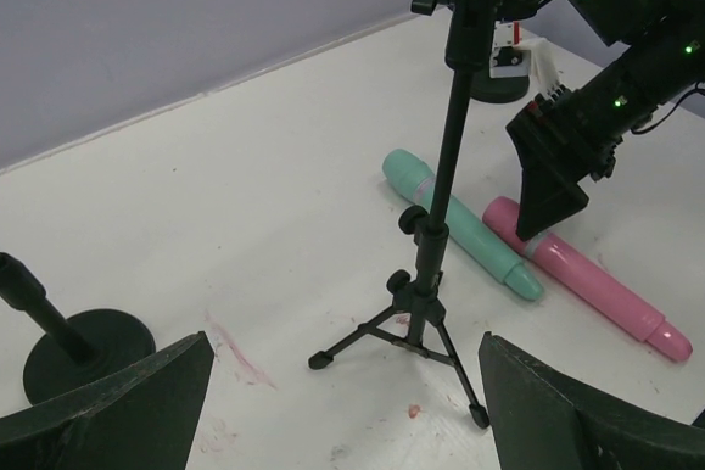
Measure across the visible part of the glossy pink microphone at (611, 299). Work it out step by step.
Real span ≈ 23.5 cm
Edges: (488, 206), (688, 357)
Apparent span = √((688 - 488)² + (357 - 206)²) = 251 px
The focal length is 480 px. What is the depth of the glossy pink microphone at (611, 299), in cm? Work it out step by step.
Depth = focal length × real span / apparent span = 480 × 23.5 / 251 = 44.9 cm
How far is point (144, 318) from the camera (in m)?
0.464
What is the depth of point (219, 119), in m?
0.658
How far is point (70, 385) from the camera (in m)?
0.403
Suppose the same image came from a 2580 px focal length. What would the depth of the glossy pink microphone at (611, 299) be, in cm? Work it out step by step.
Depth = focal length × real span / apparent span = 2580 × 23.5 / 251 = 241.6 cm
